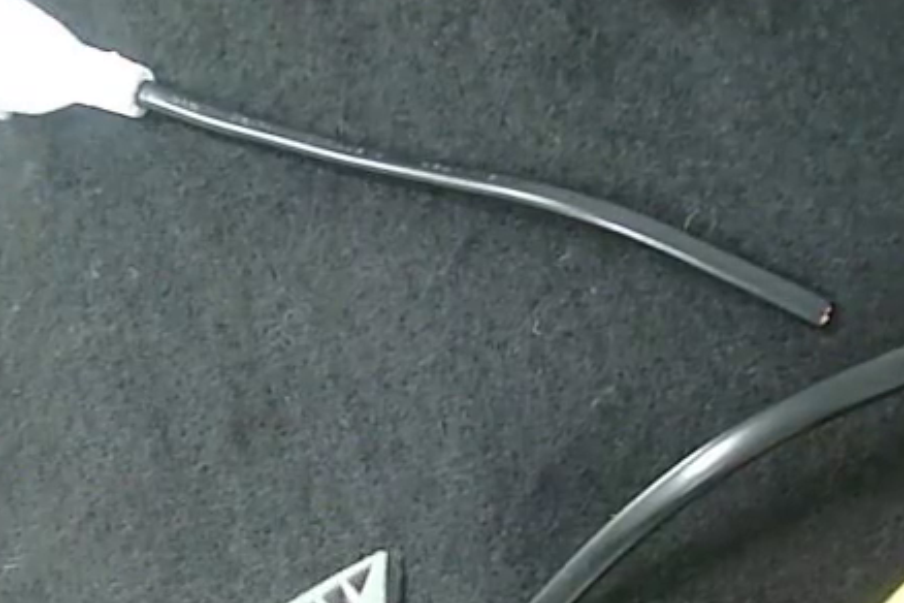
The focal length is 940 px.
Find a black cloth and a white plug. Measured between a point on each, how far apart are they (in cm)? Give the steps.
Black cloth: at (147, 370), depth ≈ 17.5 cm
White plug: at (19, 65), depth ≈ 18.0 cm
Difference in the image plane ≈ 6.4 cm
Depth difference = 18.0 − 17.5 = 0.5 cm
Straight-line distance = √(difference in the image plane² + depth difference²) = √(6.4² + 0.5²) = 6.4 cm
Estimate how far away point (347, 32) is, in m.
0.168
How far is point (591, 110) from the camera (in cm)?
15.2
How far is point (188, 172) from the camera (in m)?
0.176
